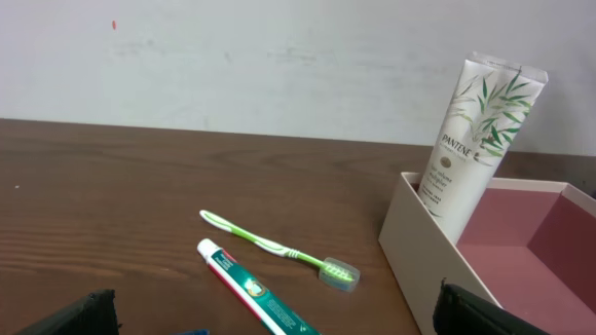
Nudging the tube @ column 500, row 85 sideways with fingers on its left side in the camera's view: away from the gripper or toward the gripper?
away from the gripper
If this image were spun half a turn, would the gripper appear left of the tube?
no
